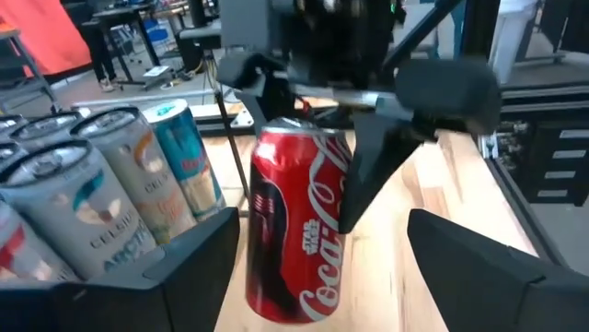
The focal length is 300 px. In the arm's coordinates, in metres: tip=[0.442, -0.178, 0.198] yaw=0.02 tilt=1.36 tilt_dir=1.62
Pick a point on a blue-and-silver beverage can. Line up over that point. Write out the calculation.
Blue-and-silver beverage can: pixel (60, 185)
Going straight down, the gripper lands: below the image
Offset right in the image ~ -0.154 m
Offset up in the image ~ 0.059 m
Image right, in the arm's axes = (cos(yaw), sin(yaw)) = (cos(0.02), sin(0.02)) = (1.000, 0.020)
Image up, in the arm's axes = (-sin(yaw), cos(yaw)) = (-0.020, 1.000)
Move = offset right * image right + offset up * image up = -0.154 * (1.000, 0.020) + 0.059 * (-0.020, 1.000) = (-0.155, 0.056) m
New position = tip + move = (0.442, -0.178) + (-0.155, 0.056) = (0.287, -0.122) m
Distance to move = sqrt((-0.155)**2 + 0.056**2) = 0.165 m
Lined up to begin with (within 0.02 m)? 0.165 >= 0.02, so no
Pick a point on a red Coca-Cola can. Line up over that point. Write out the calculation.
Red Coca-Cola can: pixel (301, 155)
Going straight down, the gripper lands: below the image
Offset right in the image ~ -0.009 m
Offset up in the image ~ 0.061 m
Image right, in the arm's axes = (cos(yaw), sin(yaw)) = (cos(0.02), sin(0.02)) = (1.000, 0.020)
Image up, in the arm's axes = (-sin(yaw), cos(yaw)) = (-0.020, 1.000)
Move = offset right * image right + offset up * image up = -0.009 * (1.000, 0.020) + 0.061 * (-0.020, 1.000) = (-0.010, 0.061) m
New position = tip + move = (0.442, -0.178) + (-0.010, 0.061) = (0.432, -0.117) m
Distance to move = sqrt((-0.010)**2 + 0.061**2) = 0.062 m
Lined up to begin with (within 0.02 m)? 0.062 >= 0.02, so no
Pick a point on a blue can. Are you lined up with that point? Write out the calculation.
Blue can: pixel (168, 116)
Going straight down, the gripper lands: below the image
Offset right in the image ~ -0.137 m
Offset up in the image ~ 0.184 m
Image right, in the arm's axes = (cos(yaw), sin(yaw)) = (cos(0.02), sin(0.02)) = (1.000, 0.020)
Image up, in the arm's axes = (-sin(yaw), cos(yaw)) = (-0.020, 1.000)
Move = offset right * image right + offset up * image up = -0.137 * (1.000, 0.020) + 0.184 * (-0.020, 1.000) = (-0.141, 0.181) m
New position = tip + move = (0.442, -0.178) + (-0.141, 0.181) = (0.301, 0.003) m
Distance to move = sqrt((-0.141)**2 + 0.181**2) = 0.229 m
Lined up (within 0.02 m)? 0.229 >= 0.02, so no
